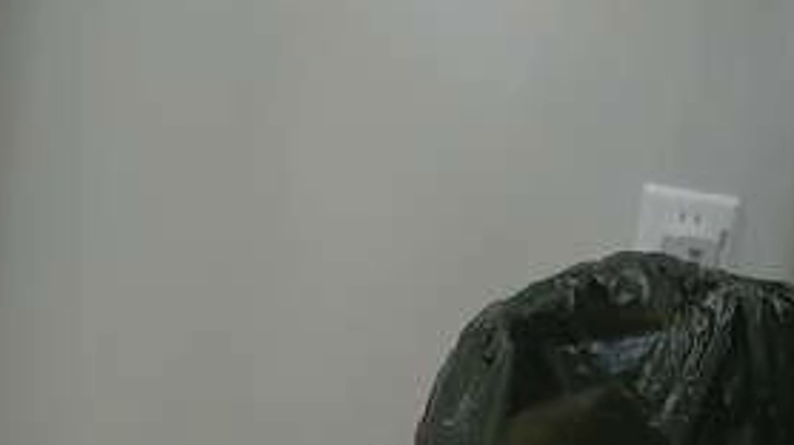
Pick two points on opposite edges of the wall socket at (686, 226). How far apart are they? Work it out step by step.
Real size ≈ 8.3 cm
Edge pixels: (638, 219), (734, 233)
Size in the image = √((734 - 638)² + (233 - 219)²) = 97 px
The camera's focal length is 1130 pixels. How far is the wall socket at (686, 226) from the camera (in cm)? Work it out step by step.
Distance = focal length · real size / size in the image = 1130 · 8.3 / 97 = 96.7 cm
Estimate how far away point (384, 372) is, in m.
0.983
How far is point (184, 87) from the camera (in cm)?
95.3
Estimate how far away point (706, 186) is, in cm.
96.0
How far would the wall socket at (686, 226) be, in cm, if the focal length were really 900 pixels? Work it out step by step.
Distance = focal length · real size / size in the image = 900 · 8.3 / 97 = 77.0 cm
